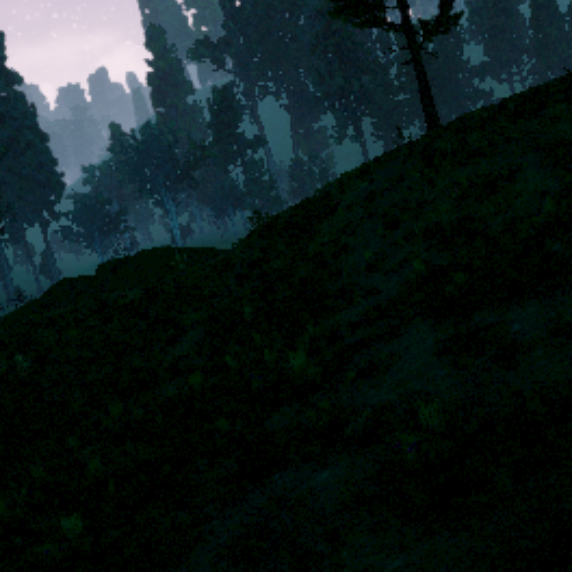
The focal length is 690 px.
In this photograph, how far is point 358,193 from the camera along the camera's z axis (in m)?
19.4

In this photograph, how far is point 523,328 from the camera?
273 inches

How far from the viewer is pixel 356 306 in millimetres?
12700

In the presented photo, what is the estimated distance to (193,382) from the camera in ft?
42.1

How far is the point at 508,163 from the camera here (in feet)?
46.3

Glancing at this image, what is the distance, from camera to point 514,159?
555 inches

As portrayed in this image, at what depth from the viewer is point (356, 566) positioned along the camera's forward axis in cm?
451

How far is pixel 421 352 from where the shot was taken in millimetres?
7987
